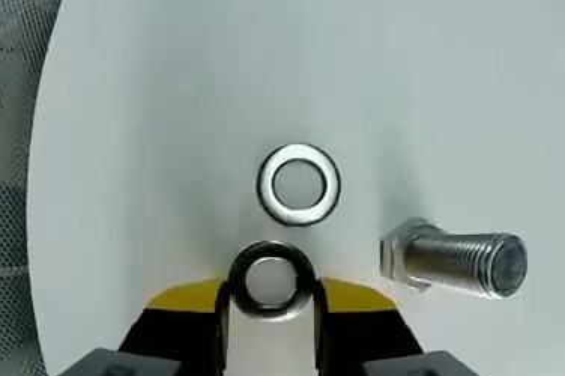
Does a 54mm opening suffice to grasp the washer at [293, 152] across its width? (Y/N)
Y
I want to know how far the washer at [293, 152] is from the camera.
142mm
